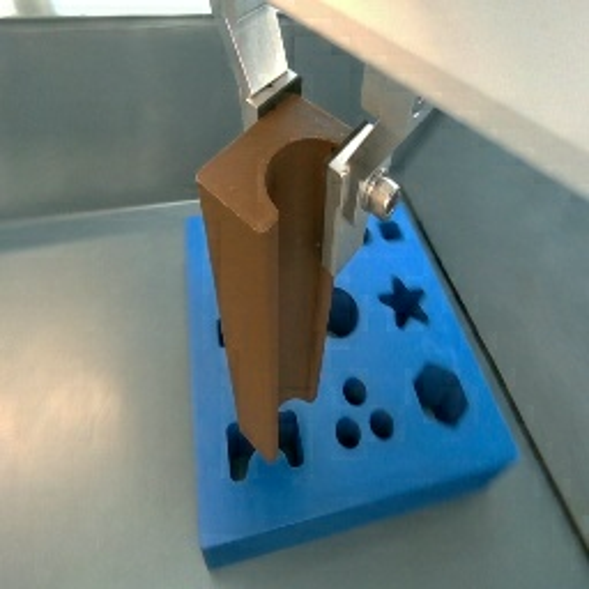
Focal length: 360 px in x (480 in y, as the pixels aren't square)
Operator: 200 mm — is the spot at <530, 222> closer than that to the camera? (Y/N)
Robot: N
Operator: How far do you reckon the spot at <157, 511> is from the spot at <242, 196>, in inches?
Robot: About 9.1 in
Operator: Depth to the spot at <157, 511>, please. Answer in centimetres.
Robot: About 26.8 cm
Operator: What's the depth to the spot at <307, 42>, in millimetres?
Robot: About 393 mm
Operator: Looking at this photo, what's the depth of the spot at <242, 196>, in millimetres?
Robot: About 109 mm
